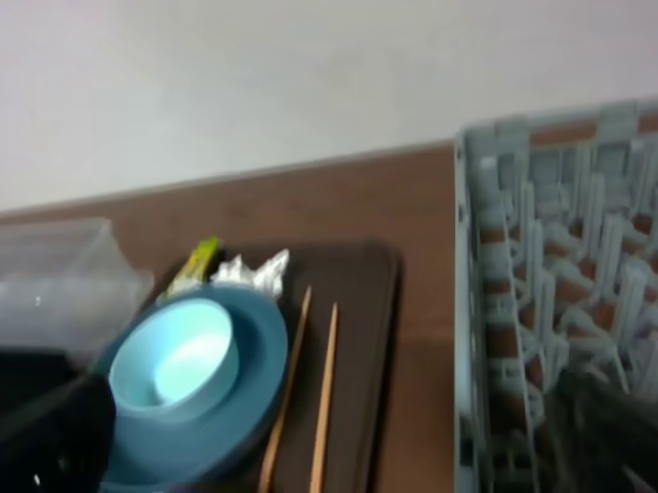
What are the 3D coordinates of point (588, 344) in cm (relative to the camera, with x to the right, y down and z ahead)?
(19.5, 7.4, 33.5)

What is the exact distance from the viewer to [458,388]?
0.248 metres

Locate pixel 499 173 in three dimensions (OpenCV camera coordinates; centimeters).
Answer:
(18.0, -7.7, 47.0)

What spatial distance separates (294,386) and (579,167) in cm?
34.4

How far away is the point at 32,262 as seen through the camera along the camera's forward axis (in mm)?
613

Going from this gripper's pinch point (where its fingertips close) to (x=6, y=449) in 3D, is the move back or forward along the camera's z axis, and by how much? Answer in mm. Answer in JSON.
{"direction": "back", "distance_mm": 36}

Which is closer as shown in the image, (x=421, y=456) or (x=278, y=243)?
(x=421, y=456)

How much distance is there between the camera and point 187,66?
0.622 metres

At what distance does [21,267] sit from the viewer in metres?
0.627

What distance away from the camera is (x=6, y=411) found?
467 mm

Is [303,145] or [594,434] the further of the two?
[303,145]

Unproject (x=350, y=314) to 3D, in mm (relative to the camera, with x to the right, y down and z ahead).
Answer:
(21, 67, 440)

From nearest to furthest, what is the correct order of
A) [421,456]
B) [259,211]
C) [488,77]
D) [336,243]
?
[421,456] → [336,243] → [488,77] → [259,211]

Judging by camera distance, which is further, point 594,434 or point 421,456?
point 421,456

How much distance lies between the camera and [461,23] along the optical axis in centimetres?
52.7

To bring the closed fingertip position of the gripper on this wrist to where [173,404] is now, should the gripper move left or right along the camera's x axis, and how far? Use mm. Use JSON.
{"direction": "left", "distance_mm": 124}

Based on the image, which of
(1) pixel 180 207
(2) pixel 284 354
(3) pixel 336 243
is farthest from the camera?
(1) pixel 180 207

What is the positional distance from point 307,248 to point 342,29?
279mm

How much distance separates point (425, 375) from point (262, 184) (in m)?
0.416

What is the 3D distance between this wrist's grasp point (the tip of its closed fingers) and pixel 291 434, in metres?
0.293

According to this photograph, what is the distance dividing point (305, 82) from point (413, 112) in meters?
0.154

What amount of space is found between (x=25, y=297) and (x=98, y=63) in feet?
1.167

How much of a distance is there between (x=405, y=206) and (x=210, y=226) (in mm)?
279

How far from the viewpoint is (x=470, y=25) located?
0.526 meters

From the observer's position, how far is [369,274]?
0.474 metres

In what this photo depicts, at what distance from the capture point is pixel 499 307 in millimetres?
385

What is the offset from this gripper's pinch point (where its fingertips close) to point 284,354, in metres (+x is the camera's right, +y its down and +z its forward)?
(-0.036, 0.056, 0.280)
